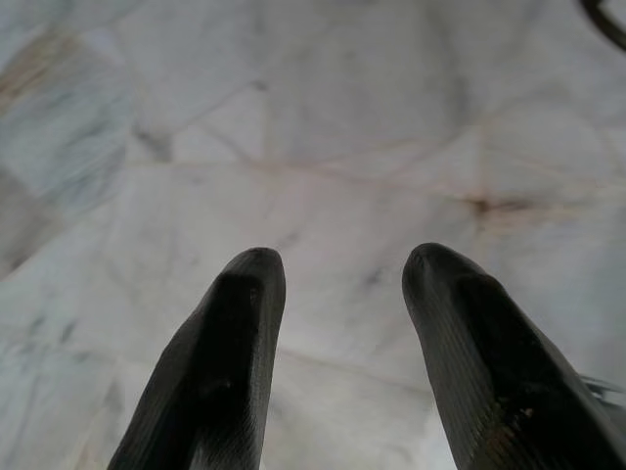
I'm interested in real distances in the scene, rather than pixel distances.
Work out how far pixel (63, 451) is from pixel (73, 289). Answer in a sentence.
That's roughly 332 mm.
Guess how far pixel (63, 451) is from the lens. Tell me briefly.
Approximately 814 mm.
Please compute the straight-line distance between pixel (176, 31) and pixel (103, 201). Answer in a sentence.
That's roughly 410 mm.
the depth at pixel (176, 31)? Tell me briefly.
Roughly 878 mm from the viewpoint.
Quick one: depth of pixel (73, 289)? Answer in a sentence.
It's 853 mm away.
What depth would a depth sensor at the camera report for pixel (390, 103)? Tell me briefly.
About 801 mm from the camera.
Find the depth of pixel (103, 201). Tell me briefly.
863 mm, roughly.
